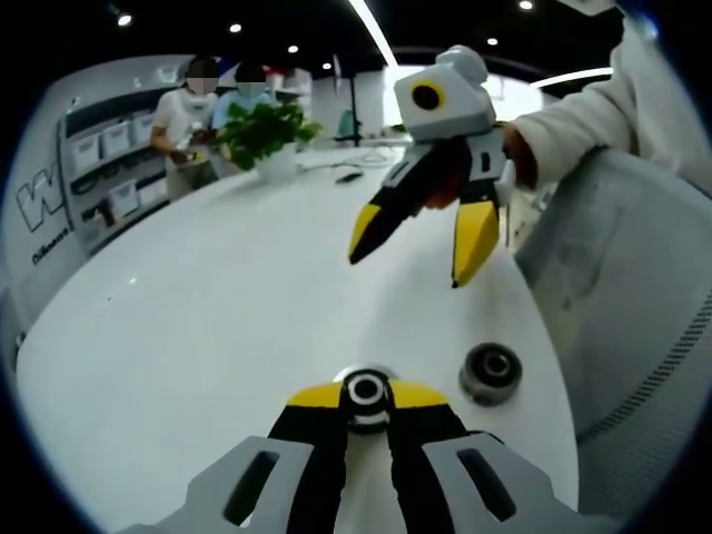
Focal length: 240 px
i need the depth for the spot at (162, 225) About 52.1 cm.
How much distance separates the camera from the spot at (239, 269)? About 27.2 cm.
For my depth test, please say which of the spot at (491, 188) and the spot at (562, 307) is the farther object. The spot at (562, 307).
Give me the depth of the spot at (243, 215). About 45.9 cm.
